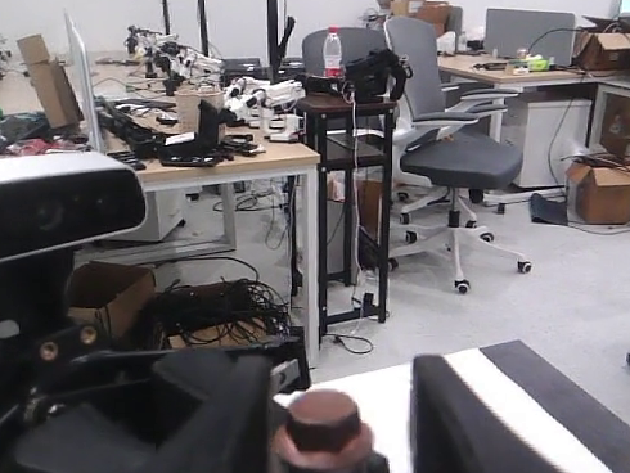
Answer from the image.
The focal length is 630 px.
more remote of point (170, 404) and point (165, 151): Point (165, 151)
measured depth of point (378, 319): 232 cm
point (165, 151) to point (439, 99) straight line: 128 cm
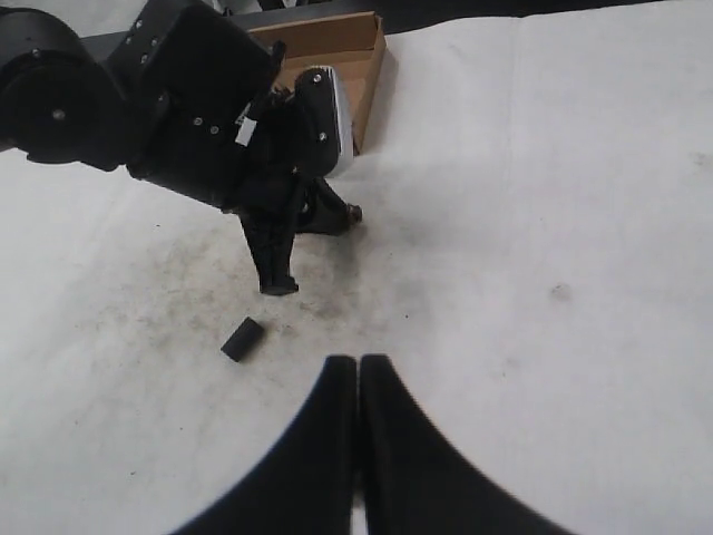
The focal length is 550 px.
more remote of point (582, 156) and point (409, 96): Point (409, 96)
measured depth of point (622, 148): 44 cm
point (582, 156) to point (153, 97) straight line: 33 cm
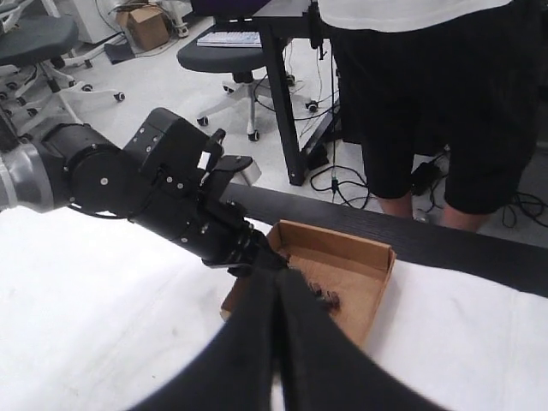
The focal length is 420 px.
more remote of point (265, 371) and point (85, 50): Point (85, 50)
measured depth of point (169, 141): 38 cm
point (265, 371) to point (203, 114) straight line: 222 cm
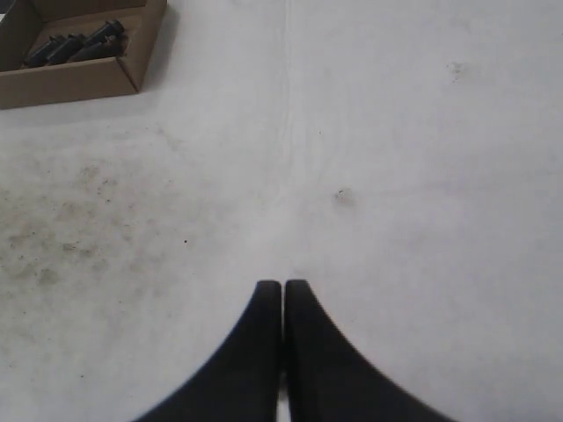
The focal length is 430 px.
more remote of point (362, 341) and point (92, 170): Point (92, 170)
measured depth of point (223, 225): 30 cm
point (252, 191) to point (109, 238) straight line: 11 cm
